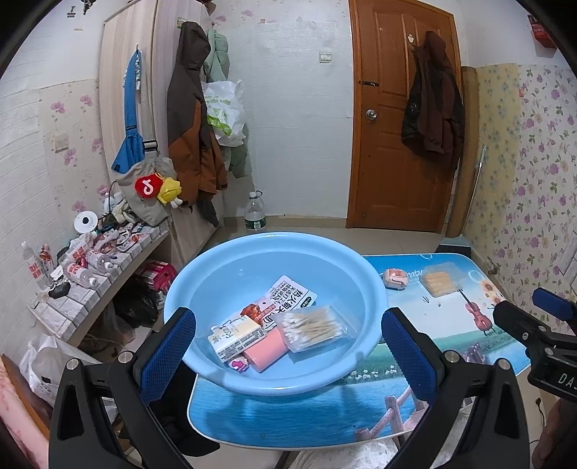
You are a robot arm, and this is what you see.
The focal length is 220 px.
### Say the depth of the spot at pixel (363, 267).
That's 259mm.

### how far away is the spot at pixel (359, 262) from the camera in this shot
Somewhere near 266mm.

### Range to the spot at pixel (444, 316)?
I'd say 277mm.

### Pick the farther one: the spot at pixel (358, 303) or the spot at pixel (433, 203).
The farther one is the spot at pixel (433, 203).

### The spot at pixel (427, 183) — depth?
Its depth is about 1369mm.

